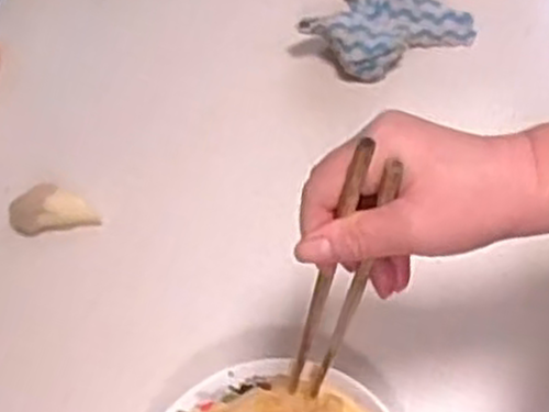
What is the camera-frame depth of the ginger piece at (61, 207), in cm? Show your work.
Edges: (9, 222), (95, 208)
Actual span across the line of sight ≈ 6.5 cm
Span in pixels = √((95 - 9)² + (222 - 208)²) = 87 px
Focal length ≈ 870 px
Depth = focal length · actual span / span in pixels = 870 · 6.5 / 87 = 65.0 cm
